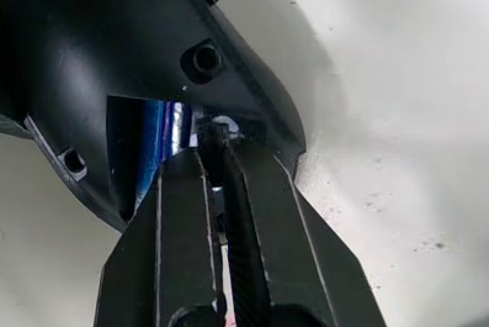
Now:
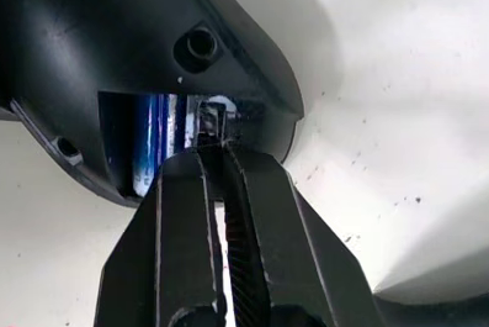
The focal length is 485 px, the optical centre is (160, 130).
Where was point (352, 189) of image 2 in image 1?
[366, 231]
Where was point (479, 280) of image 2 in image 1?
out of view
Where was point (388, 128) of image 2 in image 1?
[398, 166]
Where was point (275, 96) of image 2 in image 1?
[276, 119]
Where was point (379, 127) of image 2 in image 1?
[389, 165]
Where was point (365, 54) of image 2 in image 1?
[369, 92]
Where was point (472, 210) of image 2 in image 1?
out of view
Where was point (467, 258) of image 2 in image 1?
out of view
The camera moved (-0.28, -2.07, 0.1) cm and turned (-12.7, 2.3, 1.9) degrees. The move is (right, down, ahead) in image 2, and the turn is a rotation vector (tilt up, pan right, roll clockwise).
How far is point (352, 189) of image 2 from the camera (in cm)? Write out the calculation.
In image 1: (366, 231)
Lens distortion: small
With the camera's turn undone = (366, 231) rotated by (12.7, -2.3, -1.9) degrees = (341, 115)
Shift in y = 115 - 189 = -74 px
Pixels from centre = 115 - 130 = -15 px
Depth = (focal length · move down - pixels from centre · move ahead) / shift = (485 · (-2.07) - (-15) · 0.1) / (-74) = (-1003.95 - (-1.5)) / (-74) = -1002.45 / (-74) = 13.5 cm
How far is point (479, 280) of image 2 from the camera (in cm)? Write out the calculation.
In image 1: out of view, so can't triangulate
Estimated depth ≈ 13.9 cm
